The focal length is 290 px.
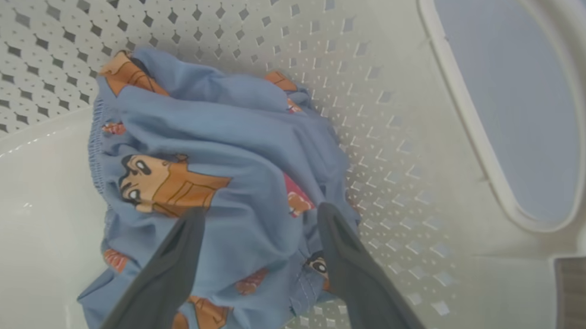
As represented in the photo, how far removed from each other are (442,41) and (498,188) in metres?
0.054

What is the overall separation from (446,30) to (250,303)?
0.434ft

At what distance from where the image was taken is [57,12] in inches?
4.24

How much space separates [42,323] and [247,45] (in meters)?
0.204

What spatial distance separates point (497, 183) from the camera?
0.106 m

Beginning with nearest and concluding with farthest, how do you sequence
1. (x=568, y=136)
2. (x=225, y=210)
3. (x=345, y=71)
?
(x=568, y=136), (x=225, y=210), (x=345, y=71)

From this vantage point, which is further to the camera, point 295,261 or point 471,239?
point 295,261

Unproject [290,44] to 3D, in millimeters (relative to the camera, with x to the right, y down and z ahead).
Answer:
(-2, -62, 152)

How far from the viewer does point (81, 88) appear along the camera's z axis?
0.484 ft

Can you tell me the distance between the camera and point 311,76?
161 millimetres

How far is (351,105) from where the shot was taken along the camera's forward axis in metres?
0.152

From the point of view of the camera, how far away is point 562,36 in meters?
0.080

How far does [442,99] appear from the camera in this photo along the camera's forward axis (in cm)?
11.2

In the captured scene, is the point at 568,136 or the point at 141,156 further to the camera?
the point at 141,156

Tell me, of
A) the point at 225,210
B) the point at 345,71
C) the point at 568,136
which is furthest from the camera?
the point at 345,71

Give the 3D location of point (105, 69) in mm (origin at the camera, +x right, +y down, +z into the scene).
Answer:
(-90, -46, 132)

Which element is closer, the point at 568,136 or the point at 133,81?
the point at 568,136

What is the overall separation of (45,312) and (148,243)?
0.361 ft

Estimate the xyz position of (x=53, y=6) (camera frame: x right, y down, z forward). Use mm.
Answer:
(-94, -63, 105)

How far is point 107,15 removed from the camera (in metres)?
0.119

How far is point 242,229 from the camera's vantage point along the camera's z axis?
0.118 m

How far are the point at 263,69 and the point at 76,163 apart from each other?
0.426ft
